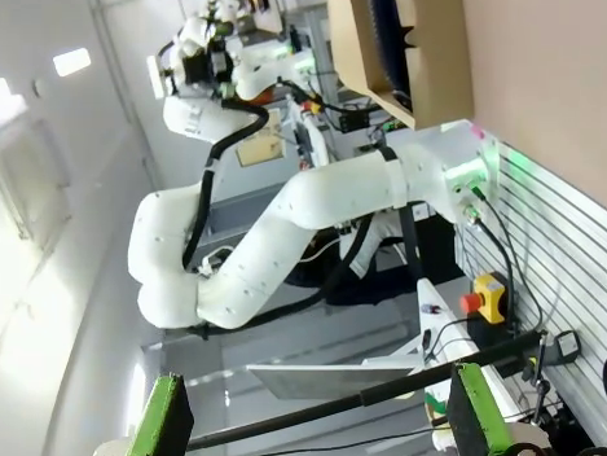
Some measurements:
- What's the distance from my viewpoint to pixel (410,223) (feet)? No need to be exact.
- 8 ft
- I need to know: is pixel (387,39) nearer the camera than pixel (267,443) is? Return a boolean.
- true
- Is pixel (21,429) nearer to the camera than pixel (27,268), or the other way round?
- pixel (21,429)
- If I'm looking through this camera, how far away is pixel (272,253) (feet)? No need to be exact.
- 3 ft
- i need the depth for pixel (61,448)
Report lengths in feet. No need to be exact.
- 7 ft
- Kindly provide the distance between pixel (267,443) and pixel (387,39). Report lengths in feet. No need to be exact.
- 10 ft
